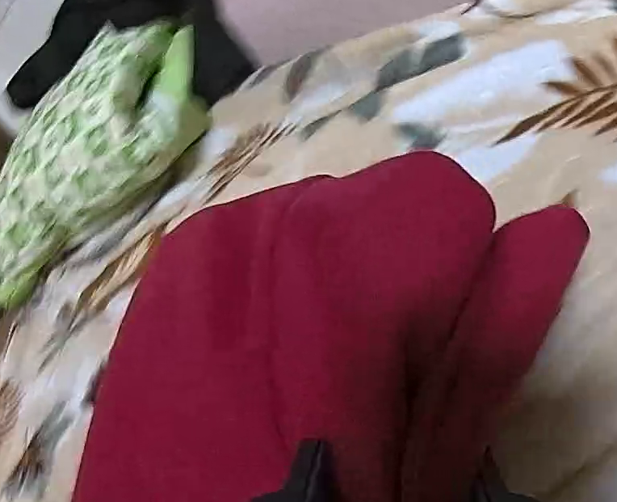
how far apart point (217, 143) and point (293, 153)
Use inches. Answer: around 8.4 in
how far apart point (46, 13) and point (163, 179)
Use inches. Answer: around 27.6 in
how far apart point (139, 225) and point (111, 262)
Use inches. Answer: around 2.1 in
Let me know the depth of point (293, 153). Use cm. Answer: around 40.1 cm
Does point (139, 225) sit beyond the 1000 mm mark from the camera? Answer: no
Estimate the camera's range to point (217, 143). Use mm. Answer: around 584 mm
